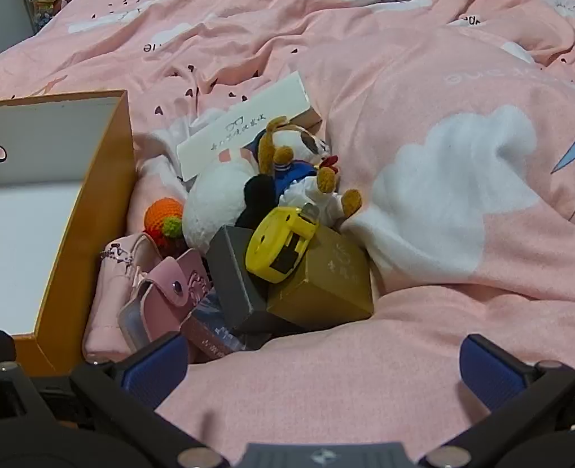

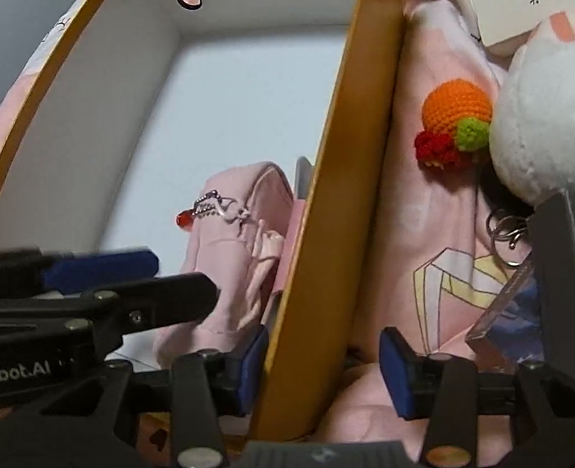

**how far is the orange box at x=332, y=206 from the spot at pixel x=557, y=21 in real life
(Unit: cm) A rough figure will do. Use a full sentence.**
Taking depth into account, the spot at pixel x=557, y=21 and the orange box at x=332, y=206 are 14 cm apart.

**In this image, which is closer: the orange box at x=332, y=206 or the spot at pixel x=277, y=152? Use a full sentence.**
When the orange box at x=332, y=206 and the spot at pixel x=277, y=152 are compared by distance to the camera, the closer is the orange box at x=332, y=206.

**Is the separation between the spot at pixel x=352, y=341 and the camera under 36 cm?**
yes

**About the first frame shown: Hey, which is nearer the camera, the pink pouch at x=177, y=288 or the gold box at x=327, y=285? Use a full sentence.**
Looking at the pink pouch at x=177, y=288 and the gold box at x=327, y=285, what sits nearer the lens is the gold box.

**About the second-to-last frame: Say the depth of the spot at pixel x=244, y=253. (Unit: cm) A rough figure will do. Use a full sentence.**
Looking through the camera, the spot at pixel x=244, y=253 is about 27 cm away.

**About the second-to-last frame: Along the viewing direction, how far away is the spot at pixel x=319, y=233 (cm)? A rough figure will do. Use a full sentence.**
The range from the camera to the spot at pixel x=319, y=233 is 25 cm.

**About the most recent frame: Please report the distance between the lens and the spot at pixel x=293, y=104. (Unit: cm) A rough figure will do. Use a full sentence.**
The spot at pixel x=293, y=104 sits 27 cm from the camera.

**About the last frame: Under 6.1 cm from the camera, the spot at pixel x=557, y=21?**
no

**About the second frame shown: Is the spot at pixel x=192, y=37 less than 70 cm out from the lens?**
yes

